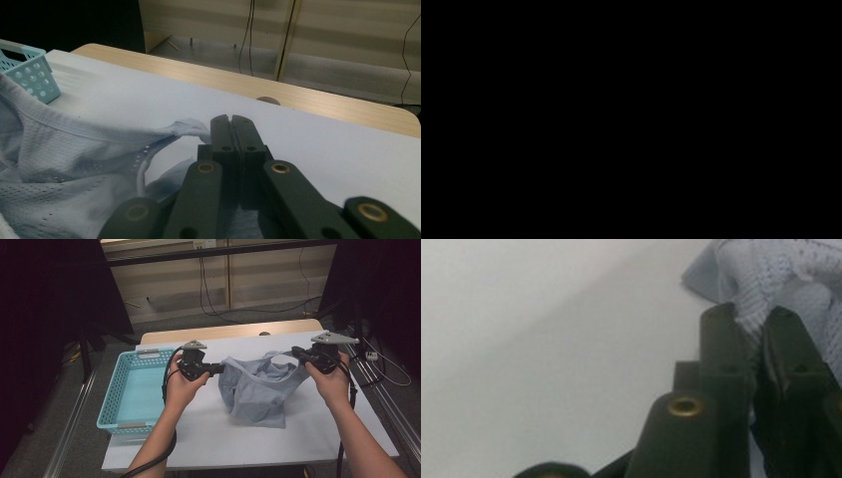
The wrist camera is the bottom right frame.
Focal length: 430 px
1. Work out how far pixel (597, 386) is from pixel (684, 369). In metres, please.
0.178
2. Which has more distance from the camera: pixel (731, 391) or pixel (478, 283)?
pixel (478, 283)
3. How far is pixel (827, 367) from where the picture was taken in metres?
0.076
4. How far is pixel (827, 367) to pixel (478, 283) in metres?
0.262
5. Relative to pixel (821, 408), how far back does pixel (684, 369) sit in metres?
0.021
6. How far away does pixel (597, 386) sit from the point where this was shot in metres?
0.265
7. Give me the depth of pixel (512, 422). In metres, please.
0.250
